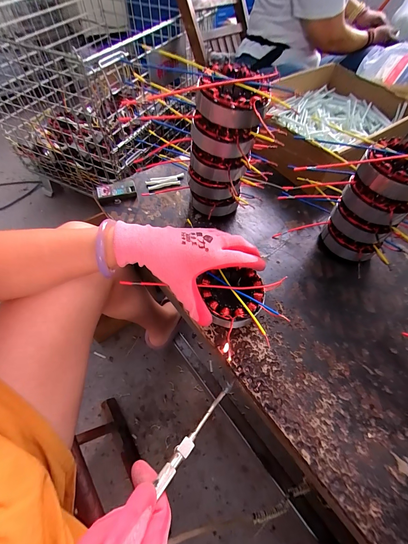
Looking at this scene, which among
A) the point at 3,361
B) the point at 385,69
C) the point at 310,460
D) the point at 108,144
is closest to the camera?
the point at 310,460

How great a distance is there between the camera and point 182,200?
17.90 inches

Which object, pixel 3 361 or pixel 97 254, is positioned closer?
pixel 97 254

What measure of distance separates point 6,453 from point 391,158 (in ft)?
1.79

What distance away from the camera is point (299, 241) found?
0.42 metres

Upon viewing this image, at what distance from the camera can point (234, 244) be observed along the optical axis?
31.3cm

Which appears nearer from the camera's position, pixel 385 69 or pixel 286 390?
pixel 286 390

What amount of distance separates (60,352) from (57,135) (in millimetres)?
1018

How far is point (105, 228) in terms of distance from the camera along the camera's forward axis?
0.29 metres

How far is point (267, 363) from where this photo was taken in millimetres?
312

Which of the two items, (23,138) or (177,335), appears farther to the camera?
(23,138)

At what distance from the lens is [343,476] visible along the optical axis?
0.26m

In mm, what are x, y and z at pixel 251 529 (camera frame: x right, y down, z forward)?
(119, 646, 627)

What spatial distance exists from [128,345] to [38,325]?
584 mm

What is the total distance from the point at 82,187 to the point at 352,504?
4.184 ft

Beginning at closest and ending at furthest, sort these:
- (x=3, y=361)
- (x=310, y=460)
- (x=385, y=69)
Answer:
1. (x=310, y=460)
2. (x=3, y=361)
3. (x=385, y=69)

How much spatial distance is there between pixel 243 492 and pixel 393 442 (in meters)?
0.58

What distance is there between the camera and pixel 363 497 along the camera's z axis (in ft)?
0.81

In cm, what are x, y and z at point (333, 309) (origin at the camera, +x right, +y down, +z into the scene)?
(18.4, 5.3, 35.6)

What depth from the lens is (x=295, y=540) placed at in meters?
0.62

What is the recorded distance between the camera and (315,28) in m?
0.76

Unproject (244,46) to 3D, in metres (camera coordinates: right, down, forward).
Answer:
(0.142, -0.780, 0.865)

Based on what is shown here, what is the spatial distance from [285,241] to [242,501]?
0.70m
